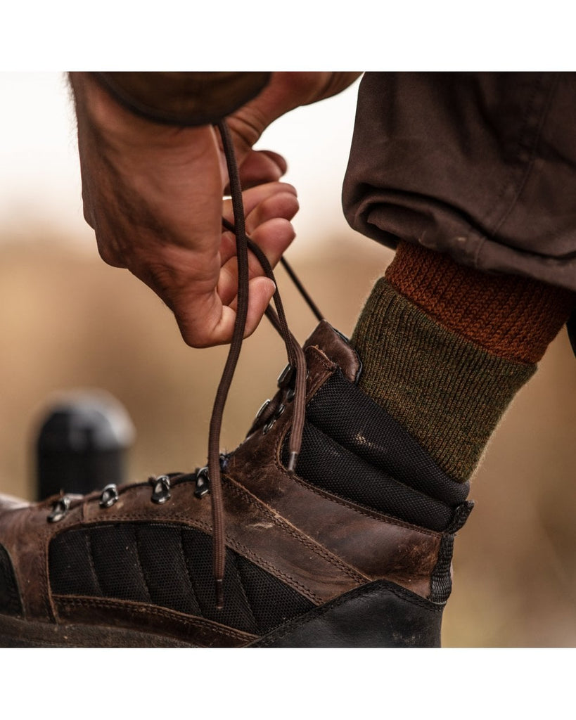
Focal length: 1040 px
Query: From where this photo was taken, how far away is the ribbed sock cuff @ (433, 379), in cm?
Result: 58.5
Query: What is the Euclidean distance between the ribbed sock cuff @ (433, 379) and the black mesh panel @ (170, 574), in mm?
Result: 193
